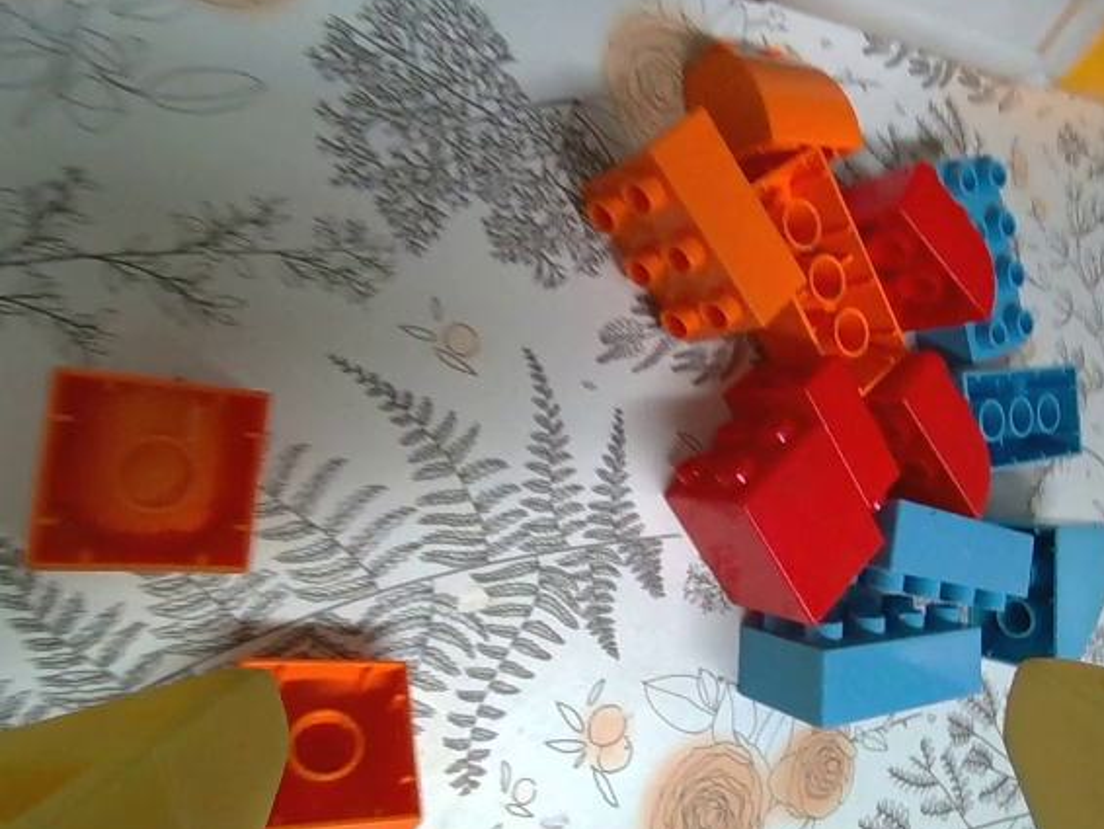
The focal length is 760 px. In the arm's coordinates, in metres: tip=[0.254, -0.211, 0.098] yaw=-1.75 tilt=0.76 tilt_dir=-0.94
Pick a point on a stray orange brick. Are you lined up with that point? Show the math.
Stray orange brick: pixel (149, 469)
Spot straight below the gripper: (431, 603)
Gap right in the picture ≈ -0.053 m
Gap up in the picture ≈ 0.029 m
Picture right, in the arm's axes = (cos(yaw), sin(yaw)) = (cos(-1.75), sin(-1.75)) = (-0.178, -0.984)
Picture up, in the arm's axes = (-sin(yaw), cos(yaw)) = (0.984, -0.178)
Move = gap right · picture right + gap up · picture up = -0.053 · (-0.178, -0.984) + 0.029 · (0.984, -0.178) = (0.038, 0.047) m
New position = tip + move = (0.254, -0.211) + (0.038, 0.047) = (0.292, -0.164) m
Length of the move = √(0.038² + 0.047²) = 0.060 m
Lined up (within 0.02 m)? 0.060 ≥ 0.02, so no
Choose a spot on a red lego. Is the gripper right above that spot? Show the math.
Red lego: pixel (925, 244)
Spot straight below the gripper: (431, 603)
Gap right in the picture ≈ 0.128 m
Gap up in the picture ≈ 0.090 m
Picture right, in the arm's axes = (cos(yaw), sin(yaw)) = (cos(-1.75), sin(-1.75)) = (-0.178, -0.984)
Picture up, in the arm's axes = (-sin(yaw), cos(yaw)) = (0.984, -0.178)
Move = gap right · picture right + gap up · picture up = 0.128 · (-0.178, -0.984) + 0.090 · (0.984, -0.178) = (0.066, -0.142) m
New position = tip + move = (0.254, -0.211) + (0.066, -0.142) = (0.320, -0.353) m
Length of the move = √(0.066² + (-0.142)²) = 0.157 m
Lined up (within 0.02 m)? 0.157 ≥ 0.02, so no
